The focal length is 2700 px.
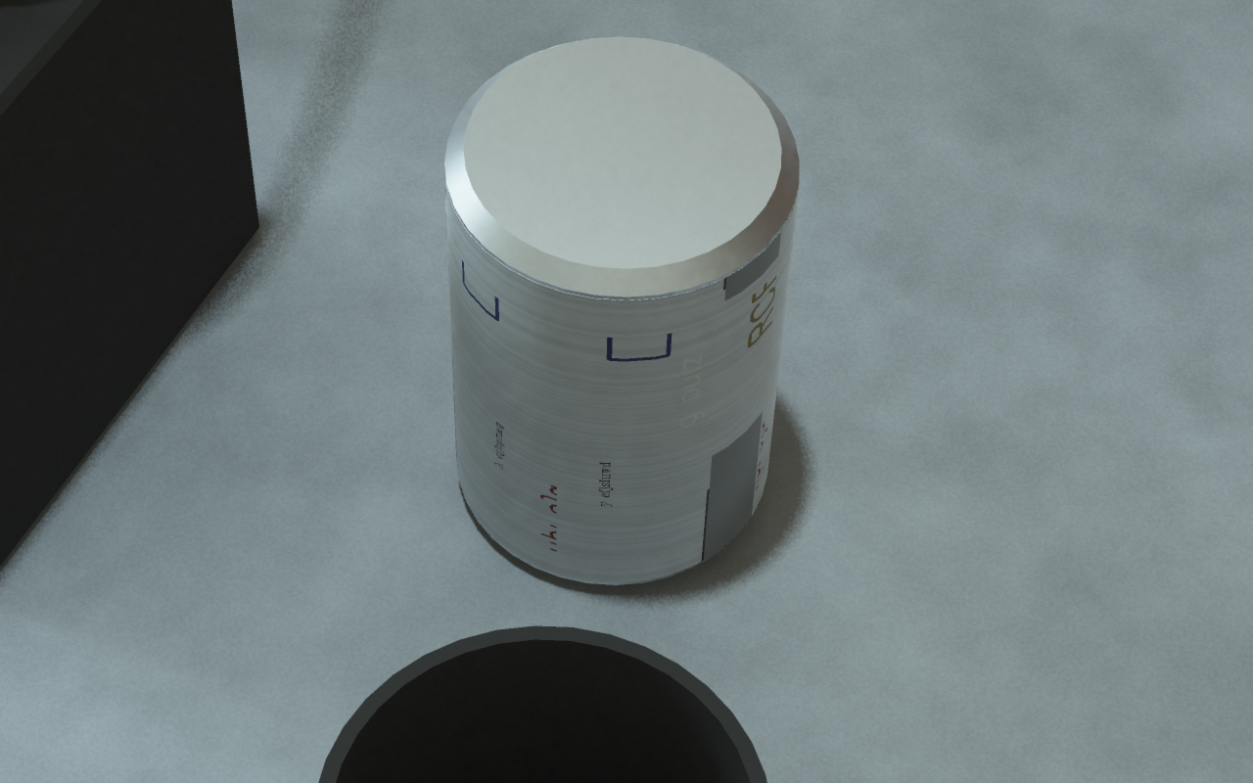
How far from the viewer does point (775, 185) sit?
0.56m

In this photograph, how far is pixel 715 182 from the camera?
555mm

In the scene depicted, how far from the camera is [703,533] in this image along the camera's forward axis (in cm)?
61.5

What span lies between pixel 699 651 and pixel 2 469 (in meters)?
0.16

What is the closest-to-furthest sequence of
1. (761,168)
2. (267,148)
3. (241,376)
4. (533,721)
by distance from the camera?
(533,721), (761,168), (241,376), (267,148)

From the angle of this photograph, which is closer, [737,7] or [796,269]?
[796,269]

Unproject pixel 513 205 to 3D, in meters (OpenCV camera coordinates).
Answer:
(-0.023, -0.038, 0.550)

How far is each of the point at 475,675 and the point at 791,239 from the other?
0.13 meters

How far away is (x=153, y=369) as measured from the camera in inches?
26.04

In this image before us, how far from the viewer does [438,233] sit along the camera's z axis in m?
0.69

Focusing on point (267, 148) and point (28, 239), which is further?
point (267, 148)

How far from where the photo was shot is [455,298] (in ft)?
1.90

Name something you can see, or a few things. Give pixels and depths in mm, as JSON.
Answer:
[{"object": "can", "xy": [617, 303], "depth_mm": 542}]

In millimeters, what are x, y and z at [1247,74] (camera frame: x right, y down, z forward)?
(169, -86, 734)

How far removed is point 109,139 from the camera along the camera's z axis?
59.5 centimetres

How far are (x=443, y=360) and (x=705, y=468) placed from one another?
9.7cm

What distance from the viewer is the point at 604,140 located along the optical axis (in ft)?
1.84

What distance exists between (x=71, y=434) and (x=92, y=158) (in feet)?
0.24
